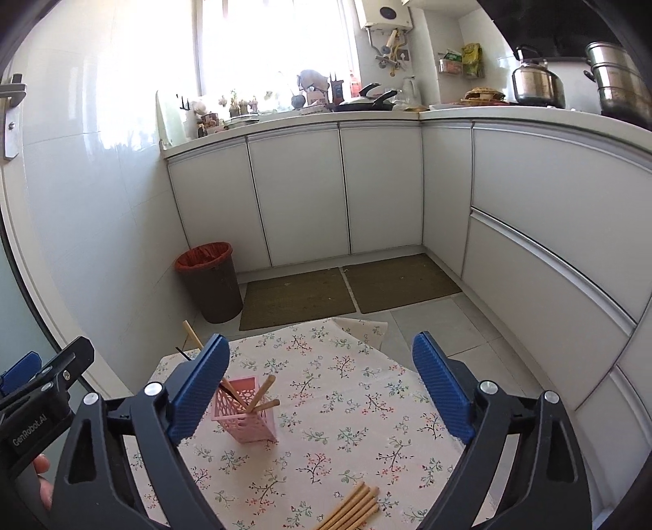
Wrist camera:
Looking through the camera, point (207, 375) is about eight centimetres away.
Looking through the camera, point (263, 100) is about one hundred thirty-four centimetres away.
Looking through the camera, point (348, 285) is about one hundred eighteen centimetres away.
Looking through the camera, point (291, 110) is about one hundred thirty-eight centimetres away.
